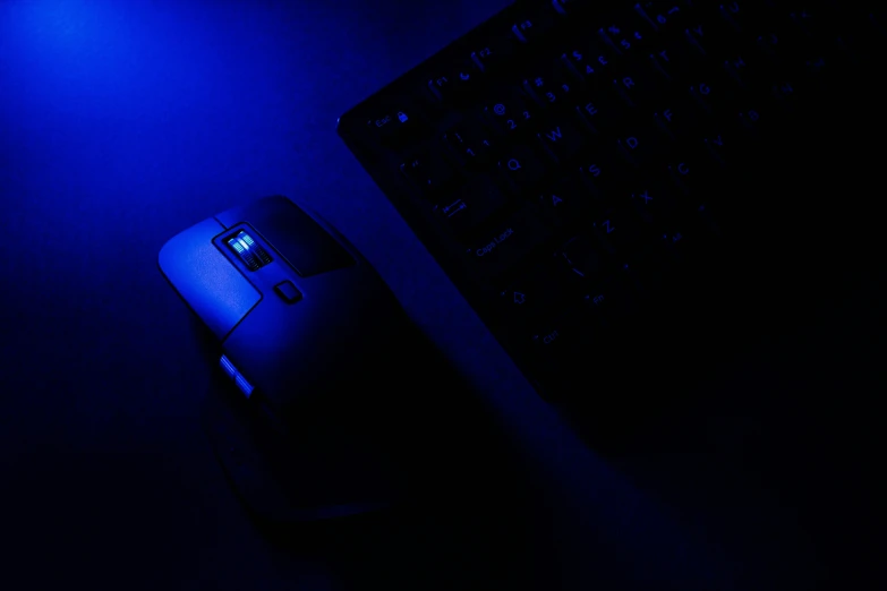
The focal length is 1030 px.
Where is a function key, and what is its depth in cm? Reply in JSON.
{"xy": [395, 127], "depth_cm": 37.3}
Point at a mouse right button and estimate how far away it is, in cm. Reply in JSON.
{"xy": [291, 234], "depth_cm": 38.1}
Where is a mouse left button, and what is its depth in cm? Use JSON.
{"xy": [207, 277], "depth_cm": 37.0}
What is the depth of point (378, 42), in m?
0.45
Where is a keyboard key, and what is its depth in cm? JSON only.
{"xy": [505, 245], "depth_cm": 36.9}
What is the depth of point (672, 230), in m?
0.38
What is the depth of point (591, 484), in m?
0.39
